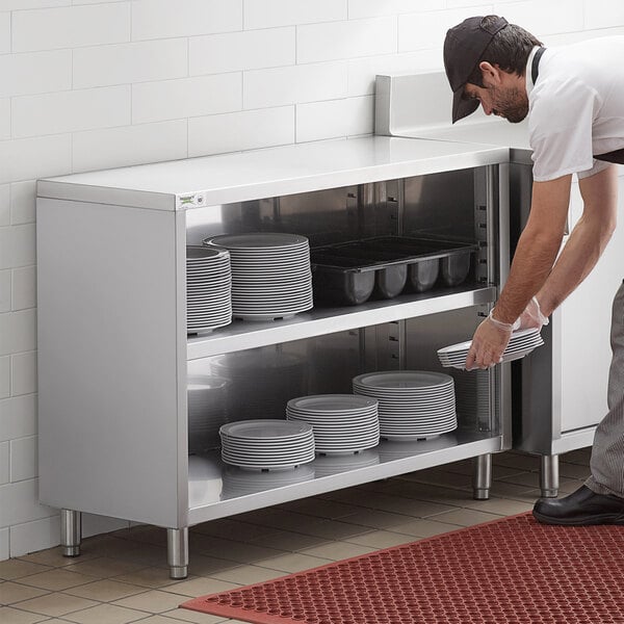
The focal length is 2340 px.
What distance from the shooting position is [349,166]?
6.81m

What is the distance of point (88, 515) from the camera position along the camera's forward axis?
6.97 metres

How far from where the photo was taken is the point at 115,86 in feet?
22.6

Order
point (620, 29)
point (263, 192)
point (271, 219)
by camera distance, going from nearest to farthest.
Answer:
point (263, 192)
point (271, 219)
point (620, 29)

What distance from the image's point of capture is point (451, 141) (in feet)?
25.0

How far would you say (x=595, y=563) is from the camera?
645cm

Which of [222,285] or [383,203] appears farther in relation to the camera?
[383,203]

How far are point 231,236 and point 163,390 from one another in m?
1.11

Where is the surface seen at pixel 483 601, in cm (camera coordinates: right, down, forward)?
(44, 74, 600)

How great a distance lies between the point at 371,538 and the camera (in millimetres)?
7001

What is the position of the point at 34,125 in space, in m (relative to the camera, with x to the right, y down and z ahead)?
(-0.78, -0.53, 6.59)

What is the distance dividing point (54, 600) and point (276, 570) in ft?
2.27

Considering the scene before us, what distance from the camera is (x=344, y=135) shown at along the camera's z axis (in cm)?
793

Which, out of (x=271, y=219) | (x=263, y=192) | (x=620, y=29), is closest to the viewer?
(x=263, y=192)

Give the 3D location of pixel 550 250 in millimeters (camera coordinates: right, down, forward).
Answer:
(613, -159, 6005)

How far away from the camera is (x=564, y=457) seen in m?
8.39

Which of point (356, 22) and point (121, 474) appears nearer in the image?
point (121, 474)

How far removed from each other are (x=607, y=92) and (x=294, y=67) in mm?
1798

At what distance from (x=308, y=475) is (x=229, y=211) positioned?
1.03 meters

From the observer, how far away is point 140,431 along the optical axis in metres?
6.30

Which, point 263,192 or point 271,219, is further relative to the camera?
point 271,219

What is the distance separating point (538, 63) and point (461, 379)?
6.10ft

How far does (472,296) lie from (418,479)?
929mm
